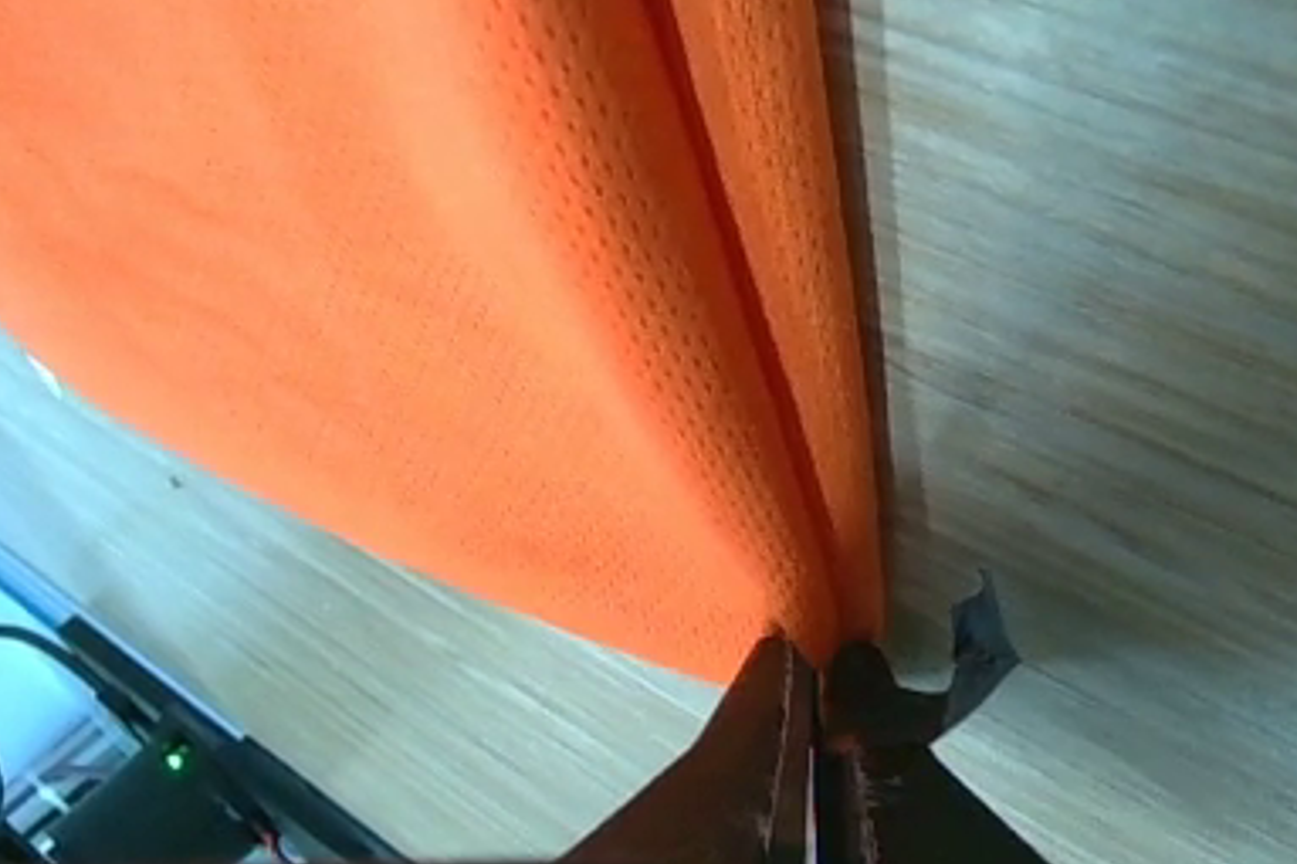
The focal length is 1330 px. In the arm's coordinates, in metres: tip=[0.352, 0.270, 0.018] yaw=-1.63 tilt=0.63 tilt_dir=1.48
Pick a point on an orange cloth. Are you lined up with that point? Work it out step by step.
Orange cloth: at (333, 55)
Where the gripper would land if it went straight down: (844, 637)
Error right in the picture ~ -0.048 m
Error up in the picture ~ 0.062 m
Picture right, in the arm's axes = (cos(yaw), sin(yaw)) = (cos(-1.63), sin(-1.63)) = (-0.059, -0.998)
Picture up, in the arm's axes = (-sin(yaw), cos(yaw)) = (0.998, -0.059)
Move = error right * picture right + error up * picture up = -0.048 * (-0.059, -0.998) + 0.062 * (0.998, -0.059) = (0.065, 0.044) m
Target = tip + move = (0.352, 0.270) + (0.065, 0.044) = (0.417, 0.314) m
Distance to move = sqrt(0.065**2 + 0.044**2) = 0.078 m
Lined up (within 0.02 m)? 0.078 >= 0.02, so no
